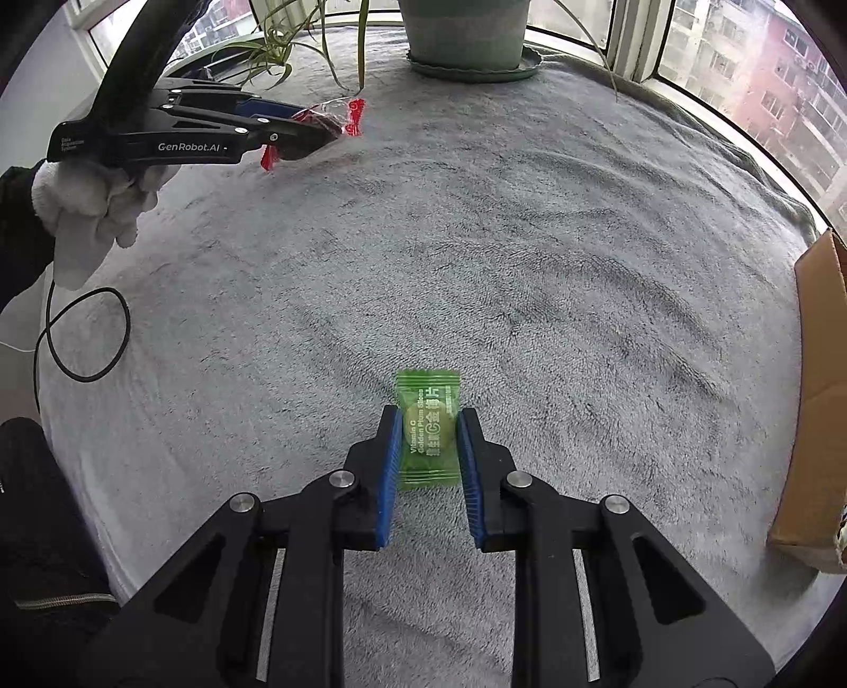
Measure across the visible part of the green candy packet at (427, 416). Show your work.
Physical span ≈ 4.7 cm
Edges: (427, 369), (429, 486)
Span in pixels = √((429 - 427)² + (486 - 369)²) = 117 px
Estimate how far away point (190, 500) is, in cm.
12.6
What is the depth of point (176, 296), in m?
0.178
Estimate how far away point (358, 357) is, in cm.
14.9
